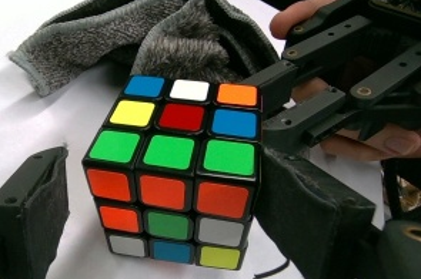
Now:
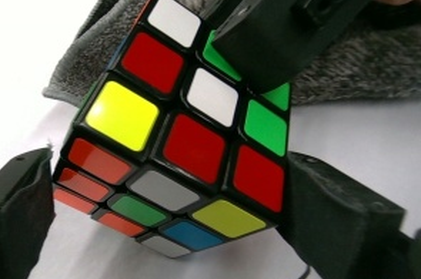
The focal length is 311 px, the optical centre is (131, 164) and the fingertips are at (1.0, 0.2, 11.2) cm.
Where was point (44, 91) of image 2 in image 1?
[11, 55]
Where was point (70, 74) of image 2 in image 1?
[39, 50]
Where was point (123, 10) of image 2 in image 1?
[111, 20]
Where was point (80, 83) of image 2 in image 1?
[44, 62]
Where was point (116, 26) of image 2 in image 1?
[100, 30]
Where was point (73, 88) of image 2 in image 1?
[37, 64]
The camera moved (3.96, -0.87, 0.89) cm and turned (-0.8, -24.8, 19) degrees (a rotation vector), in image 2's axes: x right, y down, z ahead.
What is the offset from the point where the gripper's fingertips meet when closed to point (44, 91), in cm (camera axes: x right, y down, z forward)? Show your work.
In image 1: (11, 55)
Lens distortion: small
Without the rotation = (11, 55) rotated by (0.8, 24.8, -19) degrees = (122, 80)
Disparity in x = 122 − 44 = 78 px
Pixels from centre = 122 − 131 = -9 px
Depth = (focal length × move right − pixels from centre × move ahead) ÷ disparity = (311 × 3.96 − (-9) × 0.89) ÷ 78 = (1231.56 − (-8.01)) ÷ 78 = 1239.57 ÷ 78 = 15.9 cm
Right of the camera = (x − centre x) × depth ÷ focal length = (44 − 131) × 15.9 ÷ 311 = -4.4 cm
Down from the camera = (y − centre y) × depth ÷ focal length = (91 − 164) × 15.9 ÷ 311 = -3.7 cm
Offset = (right, down, depth) − fingertips = (-4.4, -3.7, 15.9) − (1.0, 0.2, 11.2) = (-5.4, -3.9, 4.7) cm
Is that point where the fingertips would close? no
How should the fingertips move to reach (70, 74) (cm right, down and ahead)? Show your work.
In image 1: (39, 50)
Lens distortion: small
Without the rotation = (39, 50) rotated by (0.8, 24.8, -19) degrees = (143, 64)
Disparity in x = 143 − 70 = 73 px
Pixels from centre = 143 − 131 = 12 px
Depth = (focal length × move right − pixels from centre × move ahead) ÷ disparity = (311 × 3.96 − 12 × 0.89) ÷ 73 = (1231.56 − 10.68) ÷ 73 = 1220.88 ÷ 73 = 16.7 cm
Right of the camera = (x − centre x) × depth ÷ focal length = (70 − 131) × 16.7 ÷ 311 = -3.3 cm
Down from the camera = (y − centre y) × depth ÷ focal length = (74 − 164) × 16.7 ÷ 311 = -4.8 cm
Offset = (right, down, depth) − fingertips = (-3.3, -4.8, 16.7) − (1.0, 0.2, 11.2) = (-4.3, -5.0, 5.5) cm
Is that point where the fingertips would close? no
